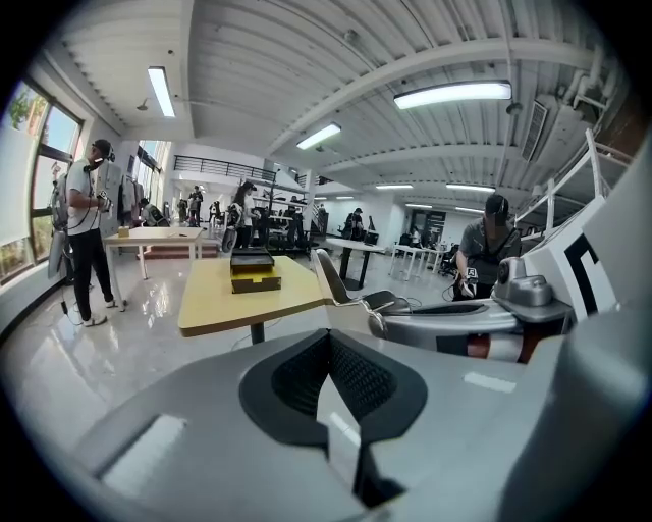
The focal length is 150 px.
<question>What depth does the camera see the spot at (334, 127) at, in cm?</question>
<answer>approx. 320.7 cm</answer>
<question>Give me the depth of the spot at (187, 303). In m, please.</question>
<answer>approx. 0.604 m</answer>
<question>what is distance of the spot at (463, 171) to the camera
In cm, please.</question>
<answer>approx. 462.1 cm</answer>
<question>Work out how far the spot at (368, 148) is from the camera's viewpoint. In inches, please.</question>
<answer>approx. 195.0 in</answer>
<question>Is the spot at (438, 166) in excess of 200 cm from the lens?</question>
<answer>yes</answer>
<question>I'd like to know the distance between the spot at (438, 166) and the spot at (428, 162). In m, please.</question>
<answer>approx. 0.544 m</answer>
